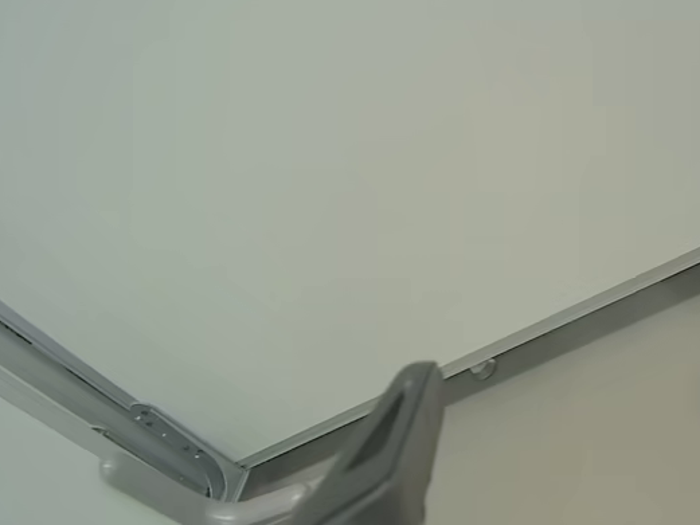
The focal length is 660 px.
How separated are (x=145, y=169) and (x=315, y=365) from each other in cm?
30.0

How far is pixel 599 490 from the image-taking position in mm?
636

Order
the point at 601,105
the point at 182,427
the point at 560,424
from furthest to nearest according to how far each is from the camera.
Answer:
the point at 182,427
the point at 560,424
the point at 601,105

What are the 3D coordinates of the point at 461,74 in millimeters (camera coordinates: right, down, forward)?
(101, -171, 613)

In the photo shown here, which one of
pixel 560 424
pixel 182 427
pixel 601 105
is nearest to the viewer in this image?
pixel 601 105

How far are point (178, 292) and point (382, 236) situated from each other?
25.7 centimetres

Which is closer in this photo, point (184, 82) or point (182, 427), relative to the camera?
point (184, 82)

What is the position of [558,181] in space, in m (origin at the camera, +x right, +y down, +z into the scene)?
(0.208, -0.085, 0.652)

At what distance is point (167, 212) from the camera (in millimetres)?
782

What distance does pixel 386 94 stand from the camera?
64.5 centimetres

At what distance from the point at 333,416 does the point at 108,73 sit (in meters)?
0.488

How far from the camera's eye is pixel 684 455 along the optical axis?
0.591m

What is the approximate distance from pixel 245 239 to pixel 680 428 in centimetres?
51.2

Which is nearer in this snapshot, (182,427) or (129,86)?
(129,86)

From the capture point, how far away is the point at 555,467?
2.287 ft

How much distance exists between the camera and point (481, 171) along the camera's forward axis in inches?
26.21

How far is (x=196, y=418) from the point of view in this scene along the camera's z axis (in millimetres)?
988

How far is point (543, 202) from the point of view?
26.36 inches

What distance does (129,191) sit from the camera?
77.4 cm

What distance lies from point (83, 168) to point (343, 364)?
13.67 inches

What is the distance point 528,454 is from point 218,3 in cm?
55.1

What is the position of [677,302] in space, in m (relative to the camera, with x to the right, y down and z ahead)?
(0.390, 0.044, 0.731)
